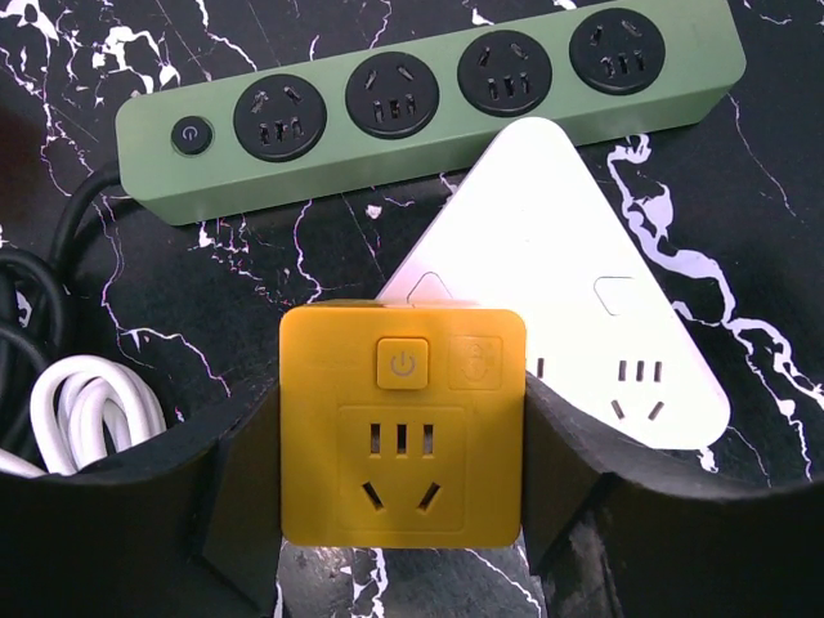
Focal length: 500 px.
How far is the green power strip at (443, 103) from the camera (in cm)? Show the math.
Physical size ≈ 24.8 cm
Opposite edges: (120, 168), (740, 45)
Size in the image = √((740 − 120)² + (168 − 45)²) = 632 px
Depth = focal length × physical size / size in the image = 500 × 24.8 / 632 = 19.6 cm
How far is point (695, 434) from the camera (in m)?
0.175
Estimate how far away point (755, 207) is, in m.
0.217
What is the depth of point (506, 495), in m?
0.118
